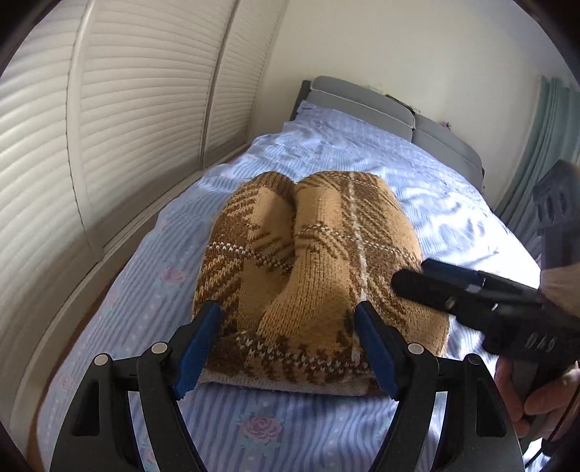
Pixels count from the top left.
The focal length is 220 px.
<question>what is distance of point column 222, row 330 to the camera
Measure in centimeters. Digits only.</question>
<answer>10.9</answer>
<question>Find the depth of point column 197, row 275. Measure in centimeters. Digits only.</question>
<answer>16.7</answer>
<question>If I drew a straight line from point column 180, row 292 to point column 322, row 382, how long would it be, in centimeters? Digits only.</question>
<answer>11.7</answer>
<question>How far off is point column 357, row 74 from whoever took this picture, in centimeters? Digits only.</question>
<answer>146.9</answer>
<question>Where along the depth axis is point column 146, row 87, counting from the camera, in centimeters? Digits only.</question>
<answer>54.1</answer>
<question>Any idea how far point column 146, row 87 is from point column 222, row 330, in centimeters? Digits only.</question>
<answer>90.8</answer>
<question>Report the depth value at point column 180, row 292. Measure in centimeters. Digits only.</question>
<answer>15.2</answer>
